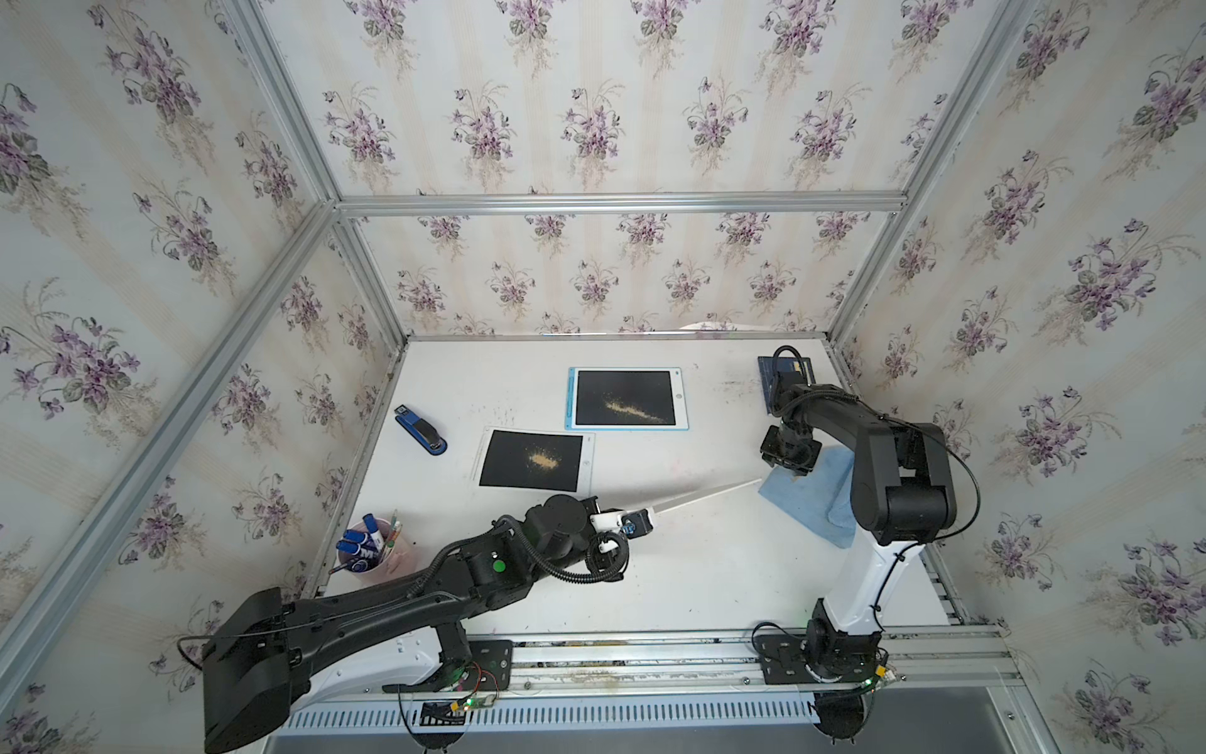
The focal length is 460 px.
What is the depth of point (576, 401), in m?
1.094
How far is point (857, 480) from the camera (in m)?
0.561
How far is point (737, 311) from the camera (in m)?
1.251
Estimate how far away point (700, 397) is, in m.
1.107
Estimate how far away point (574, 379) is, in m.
1.139
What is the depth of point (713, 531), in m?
0.907
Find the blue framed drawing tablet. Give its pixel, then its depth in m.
(629, 398), 1.106 m
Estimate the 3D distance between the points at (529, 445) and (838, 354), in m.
0.883
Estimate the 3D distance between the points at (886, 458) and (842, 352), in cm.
83.0
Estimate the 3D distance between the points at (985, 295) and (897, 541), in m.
0.556
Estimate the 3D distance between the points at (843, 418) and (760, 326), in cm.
68.4
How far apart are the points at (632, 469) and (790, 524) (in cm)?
33.4
